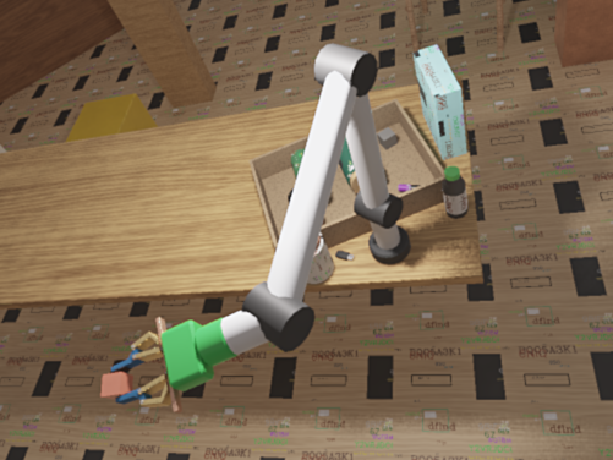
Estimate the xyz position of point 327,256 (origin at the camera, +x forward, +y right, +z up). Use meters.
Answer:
(1.158, 0.044, -0.055)

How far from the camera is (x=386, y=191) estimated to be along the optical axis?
1.03m

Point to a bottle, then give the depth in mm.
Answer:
(454, 193), 1130 mm

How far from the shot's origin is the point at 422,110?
1.40m

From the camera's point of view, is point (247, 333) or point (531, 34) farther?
point (531, 34)

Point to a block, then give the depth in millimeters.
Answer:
[116,384], 738 millimeters

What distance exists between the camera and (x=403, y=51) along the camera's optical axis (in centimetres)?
275.2

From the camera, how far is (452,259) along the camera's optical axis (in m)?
1.14

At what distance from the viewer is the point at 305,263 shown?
72.7 centimetres

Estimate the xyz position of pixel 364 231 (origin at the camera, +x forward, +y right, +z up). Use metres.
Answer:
(1.232, 0.129, -0.004)

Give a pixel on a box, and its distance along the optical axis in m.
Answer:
(441, 102), 1.166 m

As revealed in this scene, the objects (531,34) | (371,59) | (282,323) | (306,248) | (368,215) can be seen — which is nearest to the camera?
(282,323)

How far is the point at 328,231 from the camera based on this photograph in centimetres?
120.0

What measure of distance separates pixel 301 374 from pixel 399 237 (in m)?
0.88

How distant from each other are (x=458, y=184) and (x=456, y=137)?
181 mm

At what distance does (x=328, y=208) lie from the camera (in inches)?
51.63

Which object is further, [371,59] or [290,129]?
[290,129]

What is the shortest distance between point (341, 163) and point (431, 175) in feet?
0.69

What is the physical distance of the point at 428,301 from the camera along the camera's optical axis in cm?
189.8

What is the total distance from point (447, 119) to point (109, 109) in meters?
1.86
